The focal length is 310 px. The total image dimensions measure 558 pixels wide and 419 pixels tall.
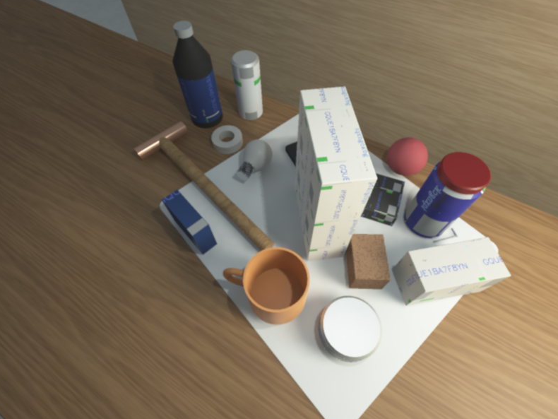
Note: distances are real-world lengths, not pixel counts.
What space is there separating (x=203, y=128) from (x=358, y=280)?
453 mm

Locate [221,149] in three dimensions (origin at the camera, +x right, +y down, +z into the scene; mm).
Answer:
(-116, -121, 622)

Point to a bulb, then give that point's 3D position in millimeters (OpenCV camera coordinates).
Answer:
(254, 158), at (-45, -93, 565)

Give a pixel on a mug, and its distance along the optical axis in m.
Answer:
(273, 284), 0.486 m

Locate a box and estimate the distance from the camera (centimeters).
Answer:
(384, 200), 53.5 centimeters

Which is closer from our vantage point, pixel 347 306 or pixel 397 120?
pixel 347 306

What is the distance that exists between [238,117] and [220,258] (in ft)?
1.10

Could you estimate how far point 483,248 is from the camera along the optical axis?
435 mm

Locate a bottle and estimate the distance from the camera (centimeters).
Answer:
[196,78], 56.5 centimeters

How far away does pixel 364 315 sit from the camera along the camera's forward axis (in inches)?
16.95

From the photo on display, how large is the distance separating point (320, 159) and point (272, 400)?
32.2 cm

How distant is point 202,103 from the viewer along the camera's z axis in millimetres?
613

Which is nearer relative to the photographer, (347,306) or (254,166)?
(347,306)

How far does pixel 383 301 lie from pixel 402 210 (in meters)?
0.17

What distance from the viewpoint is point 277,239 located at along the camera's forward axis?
1.740 ft

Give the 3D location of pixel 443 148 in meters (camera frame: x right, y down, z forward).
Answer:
(0.525, -0.197, 0.986)

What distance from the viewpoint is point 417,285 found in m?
0.42

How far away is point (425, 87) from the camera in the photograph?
0.87m

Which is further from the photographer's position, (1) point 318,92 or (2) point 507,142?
(2) point 507,142

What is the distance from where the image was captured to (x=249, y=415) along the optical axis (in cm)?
40.4

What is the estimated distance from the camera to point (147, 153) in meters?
0.61
